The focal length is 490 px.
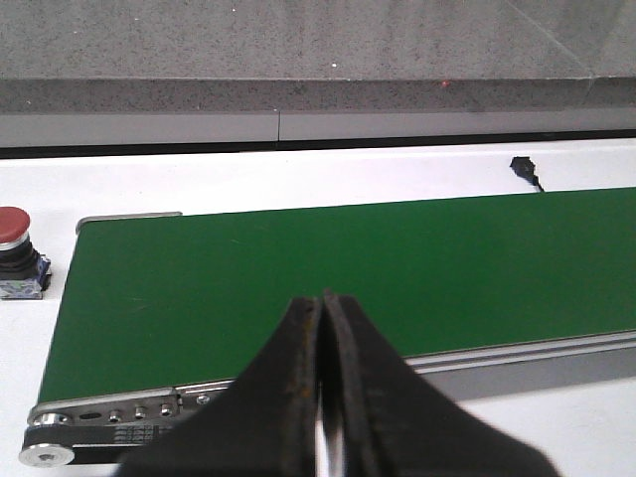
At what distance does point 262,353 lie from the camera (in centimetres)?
8.6

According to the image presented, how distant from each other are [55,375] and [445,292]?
0.860 ft

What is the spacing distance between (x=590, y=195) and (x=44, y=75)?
21.22 inches

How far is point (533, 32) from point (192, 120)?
47.7cm

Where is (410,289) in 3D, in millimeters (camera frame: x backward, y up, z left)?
(-361, -54, -68)

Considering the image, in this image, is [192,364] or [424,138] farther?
[424,138]

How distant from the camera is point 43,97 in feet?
1.64

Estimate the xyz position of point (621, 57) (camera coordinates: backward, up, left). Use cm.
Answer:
(-63.6, 20.6, -39.2)

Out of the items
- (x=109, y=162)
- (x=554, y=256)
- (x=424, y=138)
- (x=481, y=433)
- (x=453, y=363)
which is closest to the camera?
(x=481, y=433)

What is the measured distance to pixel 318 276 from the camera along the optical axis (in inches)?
14.29

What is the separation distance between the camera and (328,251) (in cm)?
38.2

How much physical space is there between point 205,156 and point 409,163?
0.24 meters

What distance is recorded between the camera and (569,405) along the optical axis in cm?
37.6

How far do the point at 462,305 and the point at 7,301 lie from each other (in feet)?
1.21

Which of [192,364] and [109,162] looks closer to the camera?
[192,364]

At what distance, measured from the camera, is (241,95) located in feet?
1.74

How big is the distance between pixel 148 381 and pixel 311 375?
0.816 feet

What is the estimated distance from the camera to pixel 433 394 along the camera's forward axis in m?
0.07

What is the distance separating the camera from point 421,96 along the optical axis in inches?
22.32

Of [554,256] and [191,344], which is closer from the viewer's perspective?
[191,344]

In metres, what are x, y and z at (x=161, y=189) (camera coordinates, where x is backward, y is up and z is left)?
(-0.524, 0.029, 0.169)

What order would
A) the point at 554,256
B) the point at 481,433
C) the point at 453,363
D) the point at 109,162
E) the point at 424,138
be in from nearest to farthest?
the point at 481,433 < the point at 453,363 < the point at 554,256 < the point at 109,162 < the point at 424,138

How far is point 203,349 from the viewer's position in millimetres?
312
